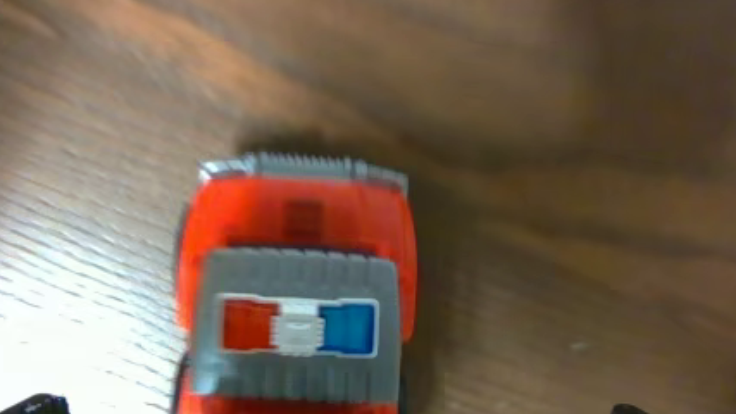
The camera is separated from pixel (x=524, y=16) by 17.6 centimeters.
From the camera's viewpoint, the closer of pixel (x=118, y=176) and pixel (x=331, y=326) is pixel (x=331, y=326).
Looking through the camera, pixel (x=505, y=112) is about 17.6 centimeters away.
